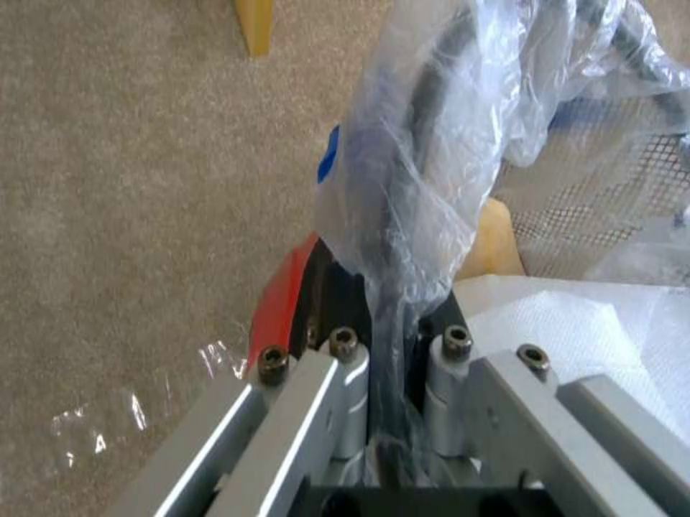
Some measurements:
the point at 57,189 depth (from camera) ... 40.2 cm.
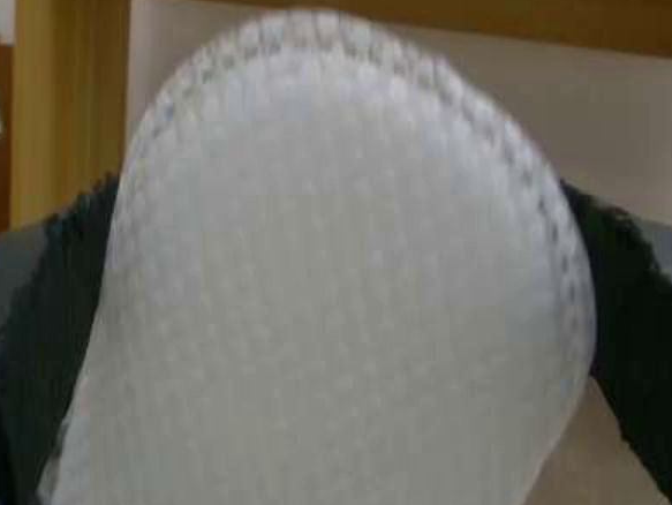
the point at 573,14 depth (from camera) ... 120.7 cm.
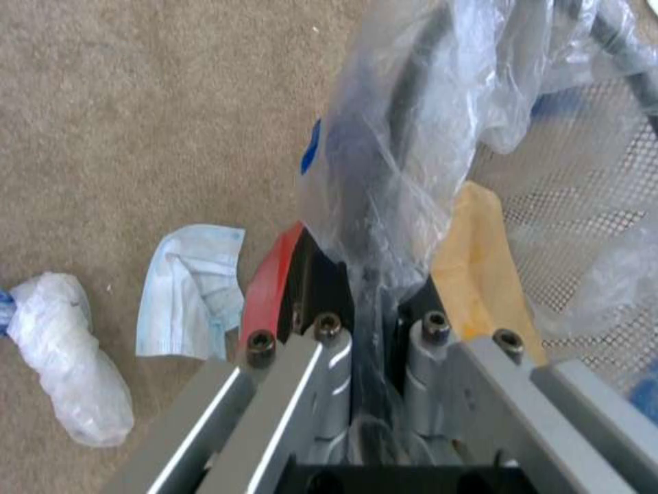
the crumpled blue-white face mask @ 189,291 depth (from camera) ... 35.1 cm.
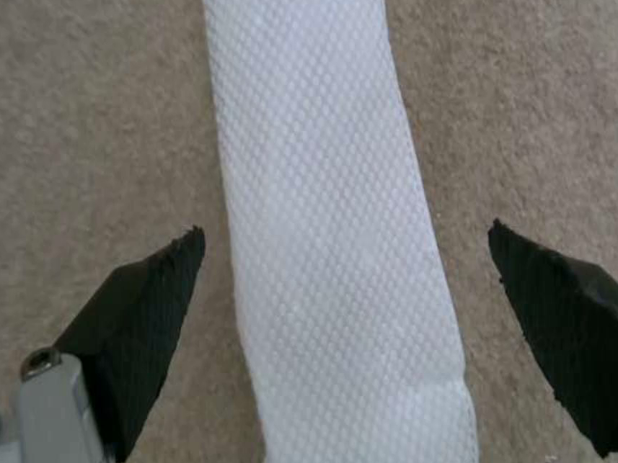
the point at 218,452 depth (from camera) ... 16.8 cm.
